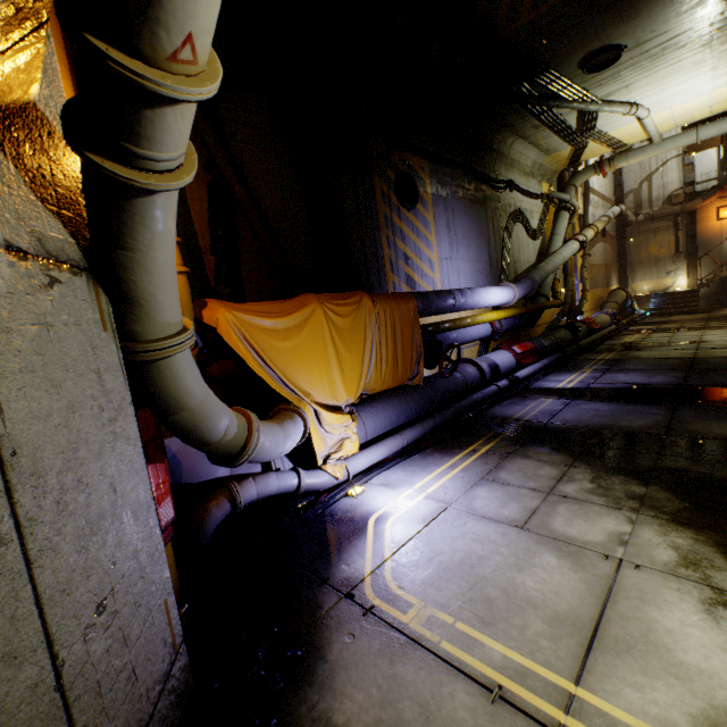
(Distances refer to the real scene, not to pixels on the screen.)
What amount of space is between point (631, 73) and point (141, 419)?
42.3 ft

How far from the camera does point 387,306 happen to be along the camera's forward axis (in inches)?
229

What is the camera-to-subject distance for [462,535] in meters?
3.31

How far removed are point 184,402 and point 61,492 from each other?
936mm

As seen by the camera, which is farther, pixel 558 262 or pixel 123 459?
pixel 558 262

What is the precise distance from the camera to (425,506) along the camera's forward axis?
3.90 m

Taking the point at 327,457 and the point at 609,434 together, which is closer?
the point at 327,457

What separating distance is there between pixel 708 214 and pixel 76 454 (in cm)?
3013

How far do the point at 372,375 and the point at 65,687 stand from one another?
472 centimetres

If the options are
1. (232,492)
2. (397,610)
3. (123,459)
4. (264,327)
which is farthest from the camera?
(264,327)

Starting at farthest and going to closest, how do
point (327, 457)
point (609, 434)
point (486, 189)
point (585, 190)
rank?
point (585, 190) > point (486, 189) > point (609, 434) > point (327, 457)

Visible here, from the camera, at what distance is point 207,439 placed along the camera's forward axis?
250 cm

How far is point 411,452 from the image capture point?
525 cm

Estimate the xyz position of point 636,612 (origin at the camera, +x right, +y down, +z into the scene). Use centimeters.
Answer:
(173, 158, 230)

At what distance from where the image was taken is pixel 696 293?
65.1 ft

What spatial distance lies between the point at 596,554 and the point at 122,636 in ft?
10.4

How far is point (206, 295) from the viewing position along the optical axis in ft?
16.5

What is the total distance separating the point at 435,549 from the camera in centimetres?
318

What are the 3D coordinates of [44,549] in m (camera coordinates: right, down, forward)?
(-1.09, 0.63, 1.24)

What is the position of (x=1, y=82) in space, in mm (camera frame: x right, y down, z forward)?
(-1257, -977, 1263)

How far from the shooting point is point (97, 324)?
1.74 m

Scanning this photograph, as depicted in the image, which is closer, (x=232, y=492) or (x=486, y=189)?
(x=232, y=492)

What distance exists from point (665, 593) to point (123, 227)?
382cm
